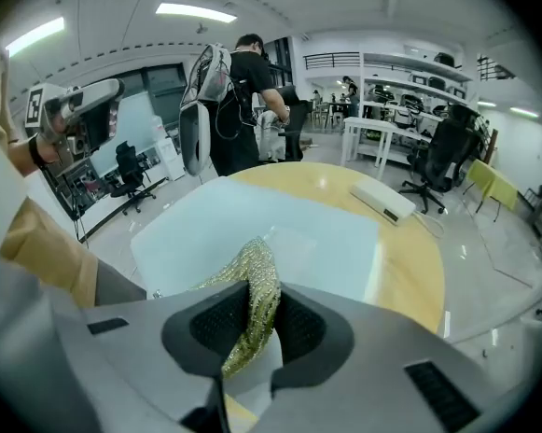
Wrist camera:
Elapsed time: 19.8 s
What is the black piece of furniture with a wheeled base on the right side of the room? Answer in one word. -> Chair
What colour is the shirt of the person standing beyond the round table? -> Black
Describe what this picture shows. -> A gripper holds a shiny, gold-green piece of material over a round table in a bright indoor workspace, with a person in dark clothes standing beyond the table.
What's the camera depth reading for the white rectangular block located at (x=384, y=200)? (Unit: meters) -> 0.25m
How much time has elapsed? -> 19.8 s
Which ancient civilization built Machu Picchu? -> Machu Picchu was built by the Inca.
